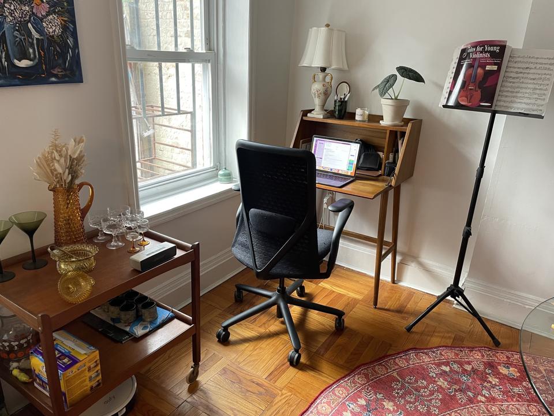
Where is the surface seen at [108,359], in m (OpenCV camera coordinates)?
(-0.63, 0.56, 1.55)

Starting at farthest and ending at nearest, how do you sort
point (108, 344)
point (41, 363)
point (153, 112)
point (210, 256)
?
point (210, 256) → point (153, 112) → point (108, 344) → point (41, 363)

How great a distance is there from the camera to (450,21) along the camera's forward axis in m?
2.29

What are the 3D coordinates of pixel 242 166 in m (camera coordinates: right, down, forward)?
(-0.16, -0.19, 1.88)

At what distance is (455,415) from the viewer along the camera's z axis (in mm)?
1766

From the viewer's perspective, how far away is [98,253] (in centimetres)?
159

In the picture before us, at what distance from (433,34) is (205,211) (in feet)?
5.43

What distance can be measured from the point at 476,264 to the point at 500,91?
3.43 feet

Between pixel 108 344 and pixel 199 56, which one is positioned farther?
pixel 199 56

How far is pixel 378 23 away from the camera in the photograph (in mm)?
2500

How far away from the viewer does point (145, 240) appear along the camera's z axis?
1691 mm

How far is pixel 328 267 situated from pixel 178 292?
3.03 feet

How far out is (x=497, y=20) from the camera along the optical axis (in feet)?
7.16

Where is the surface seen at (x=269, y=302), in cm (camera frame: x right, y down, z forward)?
(-4, 51, 226)

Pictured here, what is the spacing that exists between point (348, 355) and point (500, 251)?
1.07 m

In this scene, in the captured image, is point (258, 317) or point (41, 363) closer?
point (41, 363)

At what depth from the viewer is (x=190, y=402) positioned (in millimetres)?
1772

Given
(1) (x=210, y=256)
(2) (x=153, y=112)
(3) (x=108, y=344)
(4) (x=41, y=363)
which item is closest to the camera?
(4) (x=41, y=363)

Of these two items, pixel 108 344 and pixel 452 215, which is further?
pixel 452 215

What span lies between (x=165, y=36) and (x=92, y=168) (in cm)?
86

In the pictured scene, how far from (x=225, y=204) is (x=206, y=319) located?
0.70 m

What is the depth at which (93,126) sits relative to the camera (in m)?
1.76

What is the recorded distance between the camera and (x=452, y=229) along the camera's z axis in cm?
259
